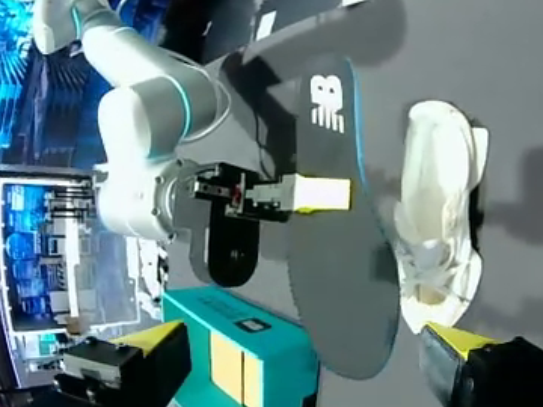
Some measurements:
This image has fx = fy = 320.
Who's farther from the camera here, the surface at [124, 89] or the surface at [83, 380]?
surface at [124, 89]
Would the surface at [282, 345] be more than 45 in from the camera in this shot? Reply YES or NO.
NO
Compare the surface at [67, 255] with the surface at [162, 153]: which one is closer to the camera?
surface at [162, 153]
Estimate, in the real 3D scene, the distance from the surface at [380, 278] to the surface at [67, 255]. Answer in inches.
247.9
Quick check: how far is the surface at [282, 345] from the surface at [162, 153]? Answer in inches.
13.5
